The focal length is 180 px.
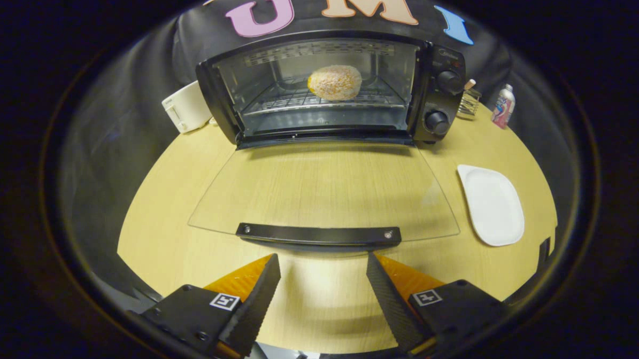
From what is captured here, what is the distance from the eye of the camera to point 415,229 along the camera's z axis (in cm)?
16.8

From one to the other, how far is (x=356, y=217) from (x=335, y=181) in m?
0.063

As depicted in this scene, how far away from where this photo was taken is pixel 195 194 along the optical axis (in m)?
0.245

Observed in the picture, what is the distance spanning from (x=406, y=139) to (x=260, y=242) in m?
0.242

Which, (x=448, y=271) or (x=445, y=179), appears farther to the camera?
(x=445, y=179)

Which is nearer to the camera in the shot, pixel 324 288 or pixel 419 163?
pixel 324 288

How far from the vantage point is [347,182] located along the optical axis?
8.78 inches

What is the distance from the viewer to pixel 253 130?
259mm

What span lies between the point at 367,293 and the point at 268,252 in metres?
0.116

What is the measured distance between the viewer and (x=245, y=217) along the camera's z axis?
8.19 inches

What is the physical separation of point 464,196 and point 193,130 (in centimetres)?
67.7

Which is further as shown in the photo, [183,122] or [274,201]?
[183,122]

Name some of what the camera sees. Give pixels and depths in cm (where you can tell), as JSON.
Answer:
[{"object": "door handle", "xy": [318, 235], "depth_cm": 15.0}, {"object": "glass door", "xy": [325, 188]}, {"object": "toaster oven", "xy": [324, 120]}]

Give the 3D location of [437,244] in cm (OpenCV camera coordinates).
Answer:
(13.2, 8.2, 15.0)

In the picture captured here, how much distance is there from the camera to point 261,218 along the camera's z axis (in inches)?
8.11

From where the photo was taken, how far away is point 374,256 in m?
0.127

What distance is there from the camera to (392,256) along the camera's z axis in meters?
0.154

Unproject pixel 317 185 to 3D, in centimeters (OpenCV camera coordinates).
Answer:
(-0.2, 0.9, 22.6)
